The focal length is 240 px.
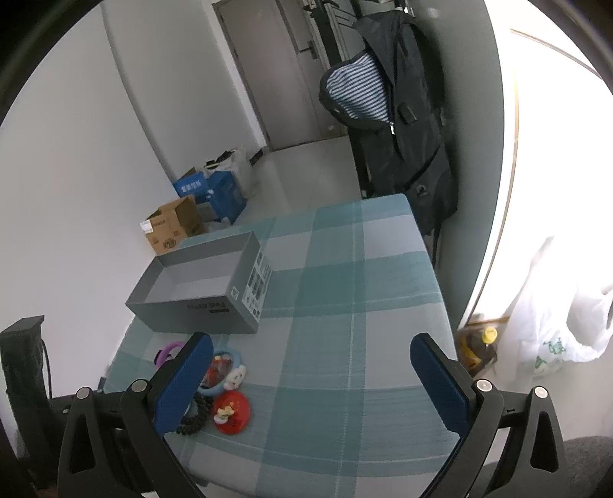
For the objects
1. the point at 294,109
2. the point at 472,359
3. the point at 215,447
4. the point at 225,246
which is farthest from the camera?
the point at 294,109

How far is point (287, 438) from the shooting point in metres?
0.148

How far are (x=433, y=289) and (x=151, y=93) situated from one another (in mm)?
1713

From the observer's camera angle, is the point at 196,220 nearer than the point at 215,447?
No

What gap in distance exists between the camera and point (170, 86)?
1045 mm

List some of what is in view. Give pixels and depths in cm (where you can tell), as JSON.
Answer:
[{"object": "white plastic bag", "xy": [556, 307]}, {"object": "bottle", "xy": [485, 341], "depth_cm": 36.3}]

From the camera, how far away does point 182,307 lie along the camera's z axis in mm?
215

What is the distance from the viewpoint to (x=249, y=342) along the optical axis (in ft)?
0.750

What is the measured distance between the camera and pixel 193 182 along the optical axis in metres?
1.170

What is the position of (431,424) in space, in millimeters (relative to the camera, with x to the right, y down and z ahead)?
(85, 113, 125)

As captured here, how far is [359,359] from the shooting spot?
0.602ft

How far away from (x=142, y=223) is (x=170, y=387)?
1172 mm

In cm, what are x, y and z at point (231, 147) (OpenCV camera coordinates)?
(-71.5, -104.9, 183.2)

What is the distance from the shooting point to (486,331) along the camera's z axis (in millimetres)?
367

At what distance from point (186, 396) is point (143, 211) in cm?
127.5

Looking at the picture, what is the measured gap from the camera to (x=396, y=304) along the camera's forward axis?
0.210 m

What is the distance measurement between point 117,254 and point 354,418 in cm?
118.0

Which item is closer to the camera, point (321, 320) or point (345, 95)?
point (321, 320)
